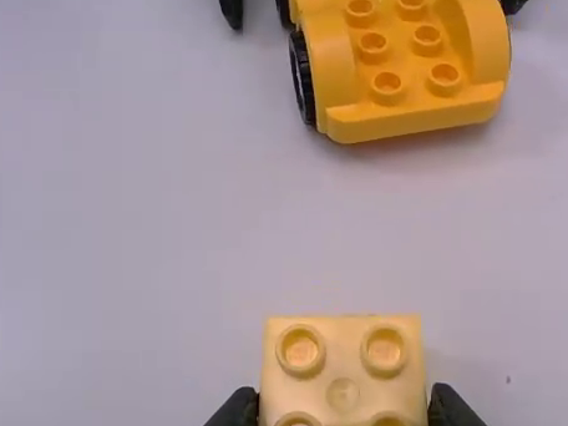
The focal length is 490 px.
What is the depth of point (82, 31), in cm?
17.3
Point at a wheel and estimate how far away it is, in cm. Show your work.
Location: (298, 49)
Opposite edges: (294, 29), (310, 126)
Size in pixels = sqrt((310 - 294)^2 + (126 - 29)^2) = 98 px
Real size: about 2.7 cm
Distance from the camera = focal length * real size / size in pixels = 490 * 2.7 / 98 = 13.5 cm
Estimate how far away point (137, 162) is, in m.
0.146
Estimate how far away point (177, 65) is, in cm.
16.5
